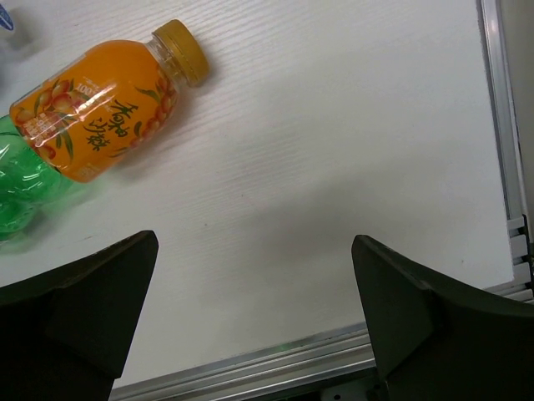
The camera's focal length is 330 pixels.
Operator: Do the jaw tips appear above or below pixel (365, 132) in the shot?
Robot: Below
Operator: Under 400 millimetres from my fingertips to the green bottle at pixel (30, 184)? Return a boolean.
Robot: True
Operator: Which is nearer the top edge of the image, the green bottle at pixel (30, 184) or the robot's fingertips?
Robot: The green bottle at pixel (30, 184)
